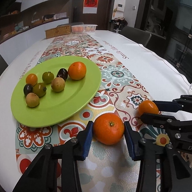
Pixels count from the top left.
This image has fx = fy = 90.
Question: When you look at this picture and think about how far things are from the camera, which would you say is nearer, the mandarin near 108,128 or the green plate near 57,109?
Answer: The mandarin.

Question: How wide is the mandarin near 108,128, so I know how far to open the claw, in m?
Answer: 0.038 m.

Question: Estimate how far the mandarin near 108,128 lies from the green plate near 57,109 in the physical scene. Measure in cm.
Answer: 8.4 cm.

